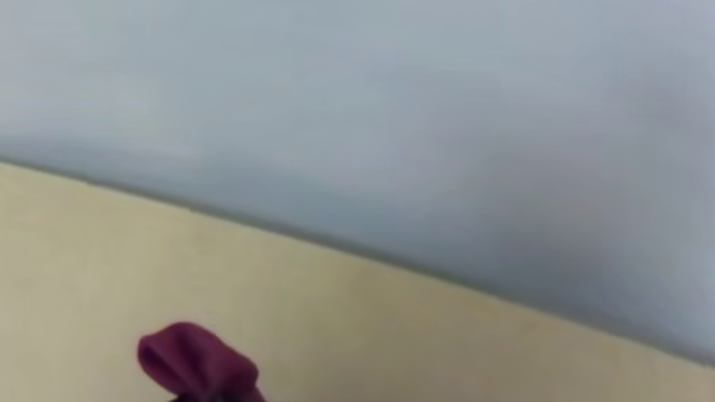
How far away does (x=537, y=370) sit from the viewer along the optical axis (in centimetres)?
24.9

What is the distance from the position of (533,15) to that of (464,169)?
0.081 metres

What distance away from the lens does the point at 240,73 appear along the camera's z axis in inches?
7.97

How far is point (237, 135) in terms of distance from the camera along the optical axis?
0.752ft

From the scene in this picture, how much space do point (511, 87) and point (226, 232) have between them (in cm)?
13.8

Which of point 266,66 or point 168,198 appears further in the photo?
point 168,198

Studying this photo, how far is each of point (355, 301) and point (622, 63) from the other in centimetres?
15.0

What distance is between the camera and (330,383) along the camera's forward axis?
0.722ft

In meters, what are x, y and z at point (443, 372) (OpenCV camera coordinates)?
(0.040, 0.073, 0.236)

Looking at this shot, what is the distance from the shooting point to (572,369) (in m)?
0.255

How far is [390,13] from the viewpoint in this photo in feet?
0.584

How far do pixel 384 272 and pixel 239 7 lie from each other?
0.135m

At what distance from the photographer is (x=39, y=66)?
0.199m

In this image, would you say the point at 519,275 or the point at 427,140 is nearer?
the point at 427,140

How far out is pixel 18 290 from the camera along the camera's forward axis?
0.668 ft

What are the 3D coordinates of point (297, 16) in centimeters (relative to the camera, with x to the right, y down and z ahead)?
(-1.8, -6.3, 18.1)

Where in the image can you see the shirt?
(200, 362)

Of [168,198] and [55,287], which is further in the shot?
[168,198]
